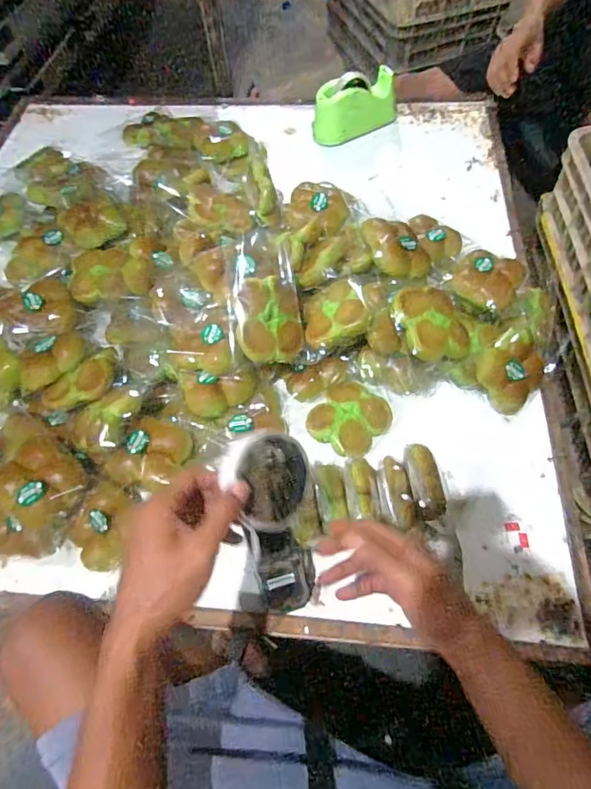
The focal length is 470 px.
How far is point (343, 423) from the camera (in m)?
0.723
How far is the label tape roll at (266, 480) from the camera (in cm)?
40.7
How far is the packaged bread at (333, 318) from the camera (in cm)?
72.9
